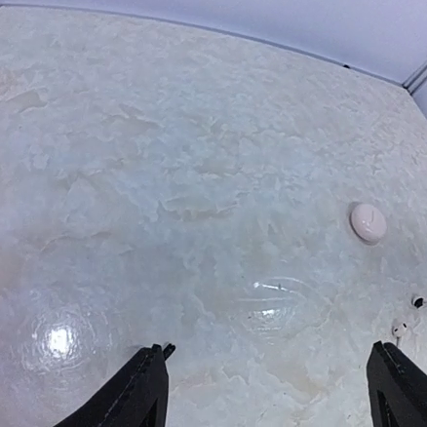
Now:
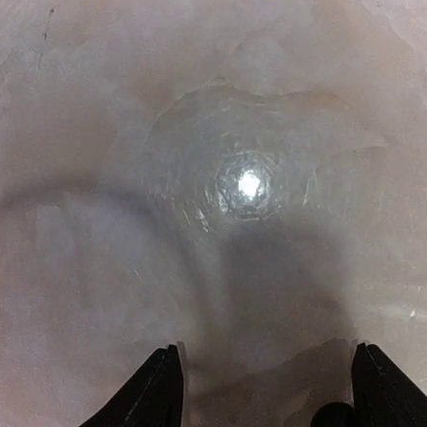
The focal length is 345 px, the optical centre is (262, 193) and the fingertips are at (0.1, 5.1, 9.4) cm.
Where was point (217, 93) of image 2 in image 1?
[63, 239]
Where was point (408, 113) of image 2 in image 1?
[140, 234]
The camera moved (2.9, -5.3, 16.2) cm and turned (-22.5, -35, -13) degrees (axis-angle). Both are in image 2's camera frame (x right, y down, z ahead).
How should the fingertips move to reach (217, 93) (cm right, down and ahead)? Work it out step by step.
Same point in image 1: (63, 239)
Lens distortion: too large to triangulate
Depth by eye ≈ 10.9 cm
Right of the camera ≈ -1.5 cm
Down from the camera ≈ -3.3 cm
From the fingertips = (right, down, depth) - fingertips = (-1.5, -3.3, 10.9) - (0.1, 5.1, 9.4) = (-1.6, -8.4, 1.5) cm
Would the fingertips close on that exact spot? no
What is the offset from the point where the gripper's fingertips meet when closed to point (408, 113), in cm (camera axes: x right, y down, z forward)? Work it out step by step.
Same point in image 1: (140, 234)
Lens distortion: too large to triangulate
Depth by eye ≈ 10.8 cm
Right of the camera ≈ 5.0 cm
Down from the camera ≈ -2.7 cm
From the fingertips = (right, down, depth) - fingertips = (5.0, -2.7, 10.8) - (0.1, 5.1, 9.4) = (4.9, -7.8, 1.4) cm
Would the fingertips close on that exact spot? no
